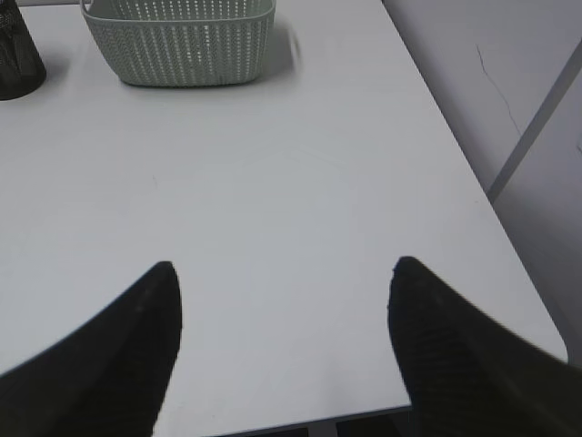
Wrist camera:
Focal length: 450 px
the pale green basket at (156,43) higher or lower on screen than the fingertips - higher
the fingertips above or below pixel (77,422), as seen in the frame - above
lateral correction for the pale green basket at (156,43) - 12 centimetres left
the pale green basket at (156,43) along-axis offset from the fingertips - 38 centimetres
